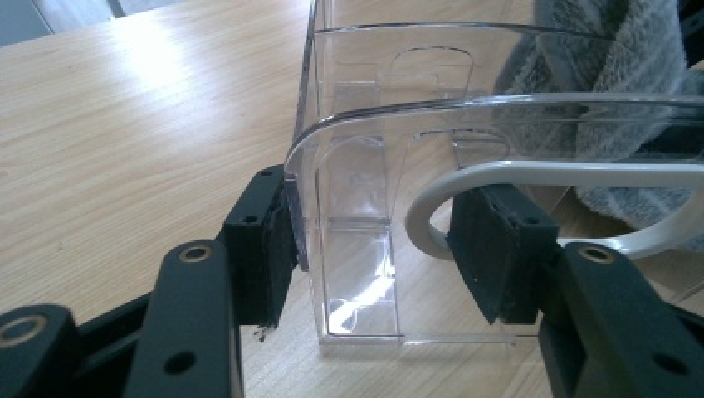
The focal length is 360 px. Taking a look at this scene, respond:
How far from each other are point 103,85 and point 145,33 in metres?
0.097

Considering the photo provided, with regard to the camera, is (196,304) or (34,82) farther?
(34,82)

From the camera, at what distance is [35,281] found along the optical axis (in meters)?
0.201

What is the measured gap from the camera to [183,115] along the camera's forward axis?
0.978 ft

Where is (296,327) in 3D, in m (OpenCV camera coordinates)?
(-0.029, 0.068, 0.189)

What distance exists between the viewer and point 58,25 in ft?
3.632

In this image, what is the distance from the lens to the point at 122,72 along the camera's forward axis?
0.336m

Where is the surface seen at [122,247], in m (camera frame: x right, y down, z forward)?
(-0.139, 0.030, 0.216)

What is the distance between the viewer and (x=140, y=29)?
0.390m

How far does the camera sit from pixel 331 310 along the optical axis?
195mm

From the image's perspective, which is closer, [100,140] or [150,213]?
[150,213]

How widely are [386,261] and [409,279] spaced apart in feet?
0.056

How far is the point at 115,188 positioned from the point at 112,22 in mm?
263

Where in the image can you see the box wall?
(357, 166)

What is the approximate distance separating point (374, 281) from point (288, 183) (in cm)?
12.9

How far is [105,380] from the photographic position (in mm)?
63

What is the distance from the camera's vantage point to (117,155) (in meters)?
0.267

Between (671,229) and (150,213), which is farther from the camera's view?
(150,213)
